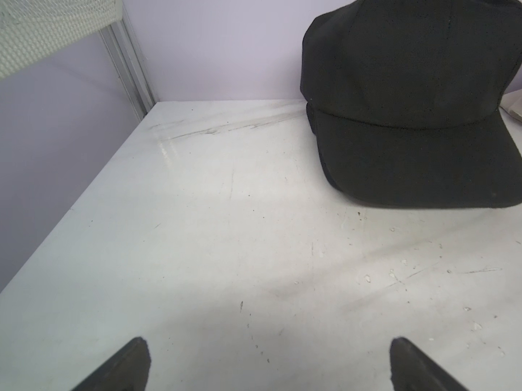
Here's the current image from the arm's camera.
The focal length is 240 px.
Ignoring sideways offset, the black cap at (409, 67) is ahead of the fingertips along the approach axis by 166 mm.
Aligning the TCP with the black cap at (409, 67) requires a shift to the right.
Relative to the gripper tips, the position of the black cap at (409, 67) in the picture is higher.
